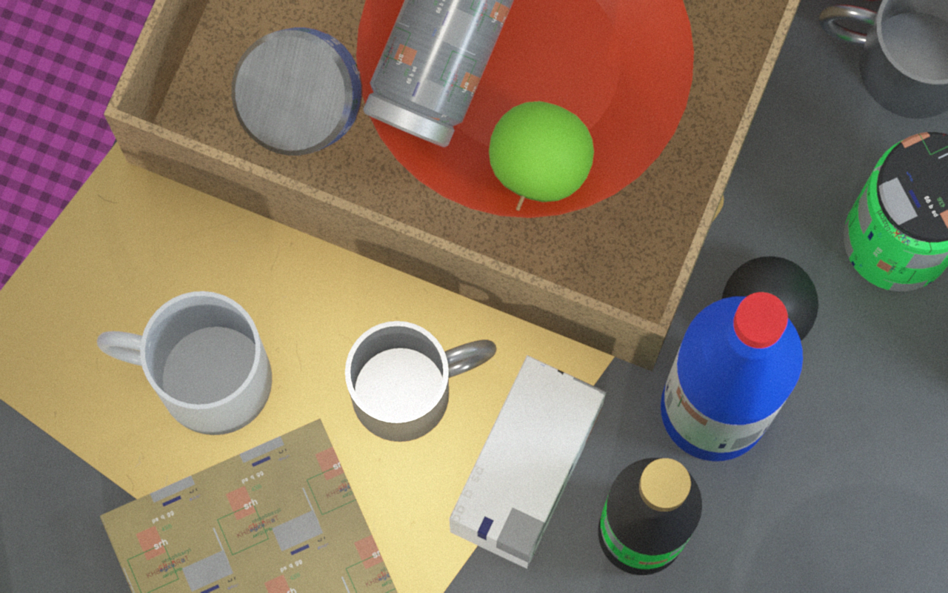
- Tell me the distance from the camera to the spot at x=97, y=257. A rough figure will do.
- Roughly 1.8 meters
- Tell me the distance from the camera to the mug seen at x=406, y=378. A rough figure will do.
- Roughly 1.8 meters
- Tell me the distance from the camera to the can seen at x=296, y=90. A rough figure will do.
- Roughly 1.7 meters
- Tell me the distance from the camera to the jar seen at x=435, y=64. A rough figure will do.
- Roughly 1.7 meters
